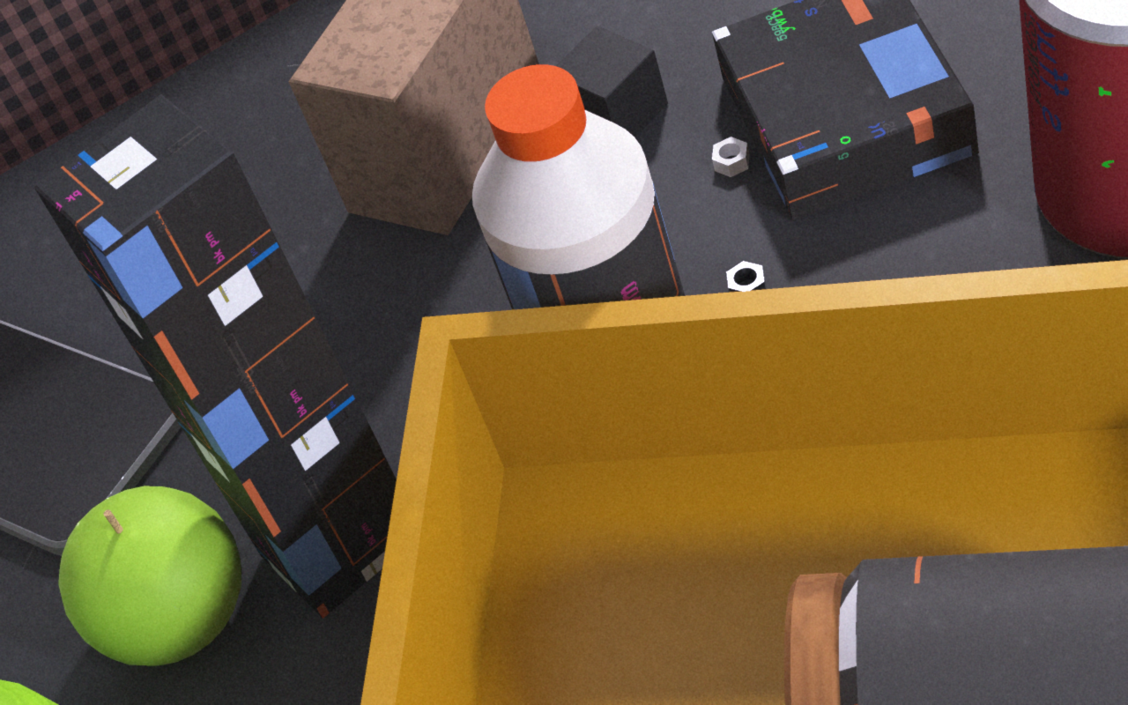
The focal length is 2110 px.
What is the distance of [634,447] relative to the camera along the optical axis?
28.21 inches

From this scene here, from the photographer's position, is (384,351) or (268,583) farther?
(384,351)

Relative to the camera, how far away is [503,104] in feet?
2.183

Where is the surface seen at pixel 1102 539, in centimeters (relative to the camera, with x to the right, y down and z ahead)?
(16.8, 5.9, 66.2)

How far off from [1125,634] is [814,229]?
0.855 feet

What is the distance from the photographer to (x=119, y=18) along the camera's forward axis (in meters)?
0.974

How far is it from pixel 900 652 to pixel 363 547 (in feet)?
0.711

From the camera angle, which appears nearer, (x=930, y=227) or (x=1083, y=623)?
(x=1083, y=623)

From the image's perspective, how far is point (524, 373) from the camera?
689 millimetres

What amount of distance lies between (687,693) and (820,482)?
0.087 metres

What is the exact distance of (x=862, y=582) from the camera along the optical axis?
0.578 metres

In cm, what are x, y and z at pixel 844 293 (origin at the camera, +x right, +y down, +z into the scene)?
(8.7, -1.8, 65.3)

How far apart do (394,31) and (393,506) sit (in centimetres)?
21.5

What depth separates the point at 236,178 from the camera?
0.586 meters

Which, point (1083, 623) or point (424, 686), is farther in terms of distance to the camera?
point (424, 686)

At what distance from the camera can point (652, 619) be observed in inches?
26.80

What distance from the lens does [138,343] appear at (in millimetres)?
629
